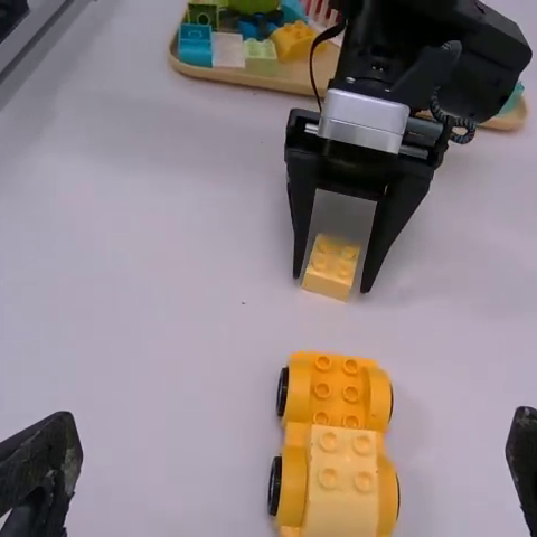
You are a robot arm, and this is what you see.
[request] Width across the pale yellow studded block at 329,276, please. Answer in metres.
[reply] 0.031 m
[request] How far off is the pale yellow studded block at 329,276 from whoever took this picture, in metres?
[reply] 0.285 m
